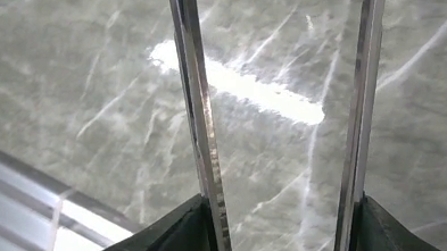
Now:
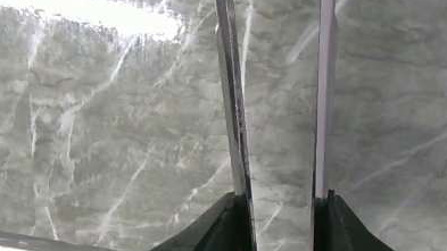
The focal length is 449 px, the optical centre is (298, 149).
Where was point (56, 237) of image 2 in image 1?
[142, 220]
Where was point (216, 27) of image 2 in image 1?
[306, 65]
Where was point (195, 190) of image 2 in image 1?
[260, 204]
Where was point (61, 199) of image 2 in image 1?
[155, 187]
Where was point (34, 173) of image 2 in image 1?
[142, 160]
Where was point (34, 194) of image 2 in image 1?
[137, 178]
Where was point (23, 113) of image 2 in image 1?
[148, 109]
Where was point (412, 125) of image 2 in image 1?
out of view
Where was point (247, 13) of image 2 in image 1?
[333, 56]
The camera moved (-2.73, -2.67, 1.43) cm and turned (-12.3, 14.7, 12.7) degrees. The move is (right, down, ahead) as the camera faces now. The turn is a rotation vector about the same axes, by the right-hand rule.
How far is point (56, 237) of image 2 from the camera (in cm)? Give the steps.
In image 1: (142, 220)
Lens distortion: small
Without the rotation = (142, 220) rotated by (12.3, -14.7, -12.7) degrees = (14, 176)
Disparity in y = 176 - 237 = -61 px
Pixels from centre = 176 - 149 = 27 px
Depth = (focal length * move down - pixels from centre * move ahead) / disparity = (449 * (-2.67) - 27 * 1.43) / (-61) = (-1198.83 - 38.61) / (-61) = -1237.44 / (-61) = 20.3 cm
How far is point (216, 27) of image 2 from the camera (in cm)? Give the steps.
In image 1: (306, 65)
Lens distortion: small
Without the rotation = (306, 65) rotated by (12.3, -14.7, -12.7) degrees = (153, -31)
Disparity in x = 153 - 216 = -63 px
Pixels from centre = 153 - 298 = -145 px
Depth = (focal length * move right - pixels from centre * move ahead) / disparity = (449 * (-2.73) - (-145) * 1.43) / (-63) = (-1225.77 - (-207.35)) / (-63) = -1018.42 / (-63) = 16.2 cm
